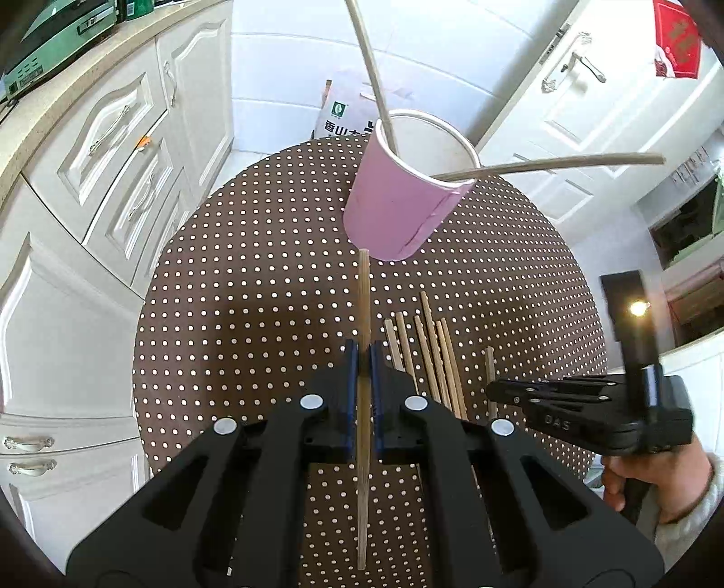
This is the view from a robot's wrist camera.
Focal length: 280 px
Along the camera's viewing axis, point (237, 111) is 87.9 cm out.
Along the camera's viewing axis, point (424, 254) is 25.9 cm out.
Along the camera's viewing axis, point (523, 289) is 27.8 cm out.
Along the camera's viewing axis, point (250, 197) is 23.6 cm out.
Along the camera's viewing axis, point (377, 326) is 22.0 cm out.
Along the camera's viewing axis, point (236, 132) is 98.2 cm out.
